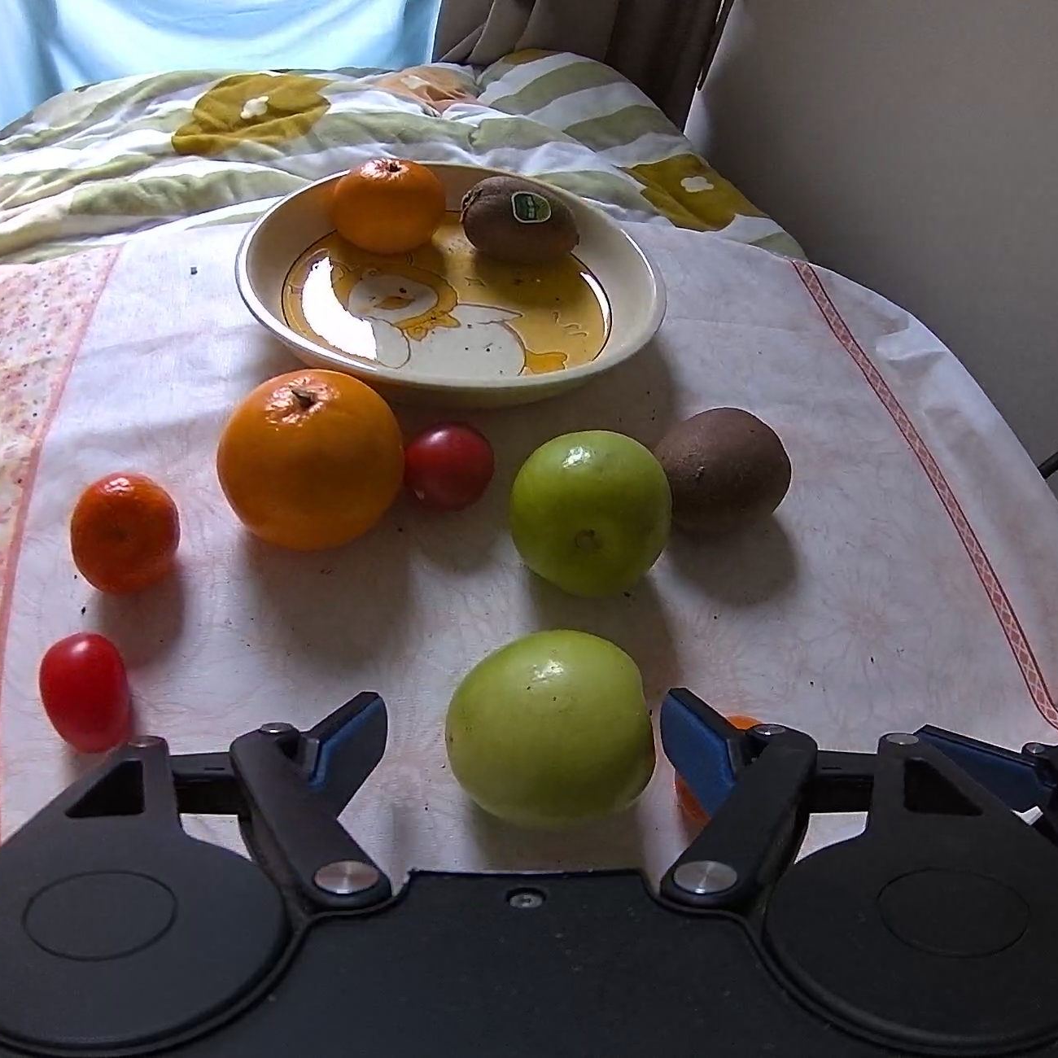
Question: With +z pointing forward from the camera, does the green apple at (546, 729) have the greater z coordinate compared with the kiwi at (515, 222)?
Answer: no

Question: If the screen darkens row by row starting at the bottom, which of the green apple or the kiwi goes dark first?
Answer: the green apple

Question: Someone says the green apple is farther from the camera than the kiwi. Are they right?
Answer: no

